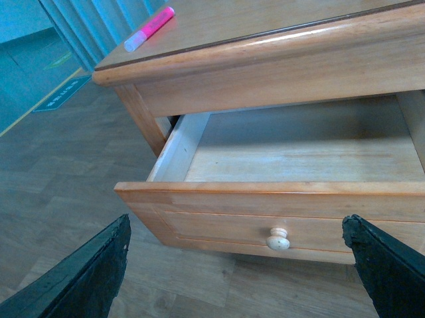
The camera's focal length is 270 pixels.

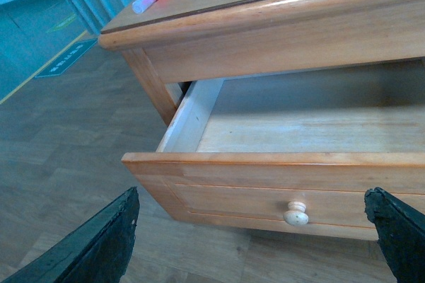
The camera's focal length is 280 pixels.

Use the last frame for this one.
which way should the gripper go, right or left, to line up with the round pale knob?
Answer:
Right
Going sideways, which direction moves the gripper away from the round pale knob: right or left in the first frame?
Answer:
Left
